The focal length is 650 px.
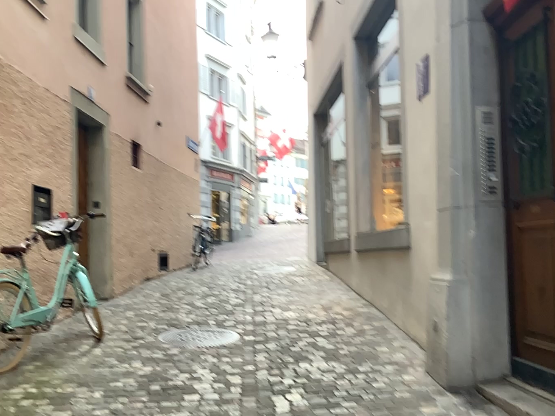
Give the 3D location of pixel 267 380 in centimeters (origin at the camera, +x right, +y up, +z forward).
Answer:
(-7, -116, 439)

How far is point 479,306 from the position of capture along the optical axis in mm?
3994

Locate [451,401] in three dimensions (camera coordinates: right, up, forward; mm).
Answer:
(1020, -1133, 3768)

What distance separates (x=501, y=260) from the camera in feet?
13.3

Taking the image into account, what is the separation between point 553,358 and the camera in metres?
3.58

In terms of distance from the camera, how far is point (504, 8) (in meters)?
3.89

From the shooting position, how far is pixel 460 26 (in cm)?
417

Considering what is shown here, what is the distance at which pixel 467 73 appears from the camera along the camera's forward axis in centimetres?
416

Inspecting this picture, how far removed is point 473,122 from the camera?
412 centimetres

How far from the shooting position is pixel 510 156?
4.02 meters

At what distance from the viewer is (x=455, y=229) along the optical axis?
13.6 ft

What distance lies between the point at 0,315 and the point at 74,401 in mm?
986

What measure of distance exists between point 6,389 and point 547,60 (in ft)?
12.6

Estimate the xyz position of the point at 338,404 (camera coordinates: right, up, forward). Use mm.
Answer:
(359, -1162, 3823)
